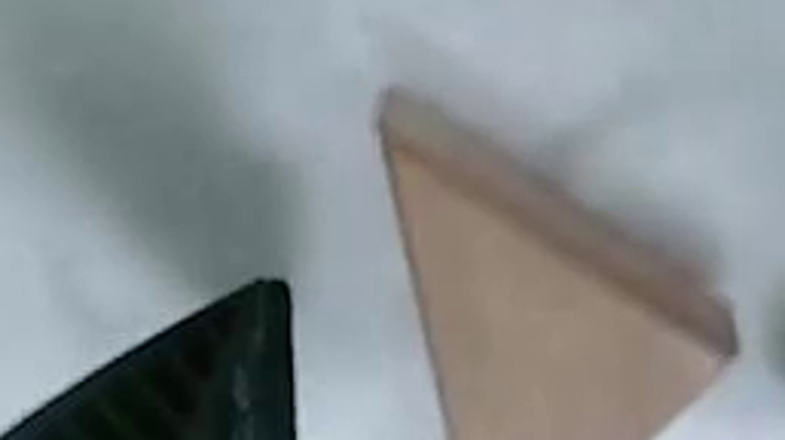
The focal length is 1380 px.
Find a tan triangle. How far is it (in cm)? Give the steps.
Location: (529, 300)
Endpoints: (428, 345), (711, 280)
Apparent size = sqrt((711 - 428)**2 + (345 - 280)**2) = 290 px
Real size ~ 2.6 cm
Depth = focal length * real size / apparent size = 1380 * 2.6 / 290 = 12.4 cm
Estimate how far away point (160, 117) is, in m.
0.121
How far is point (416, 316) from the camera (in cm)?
12.8
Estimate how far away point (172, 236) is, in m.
0.127
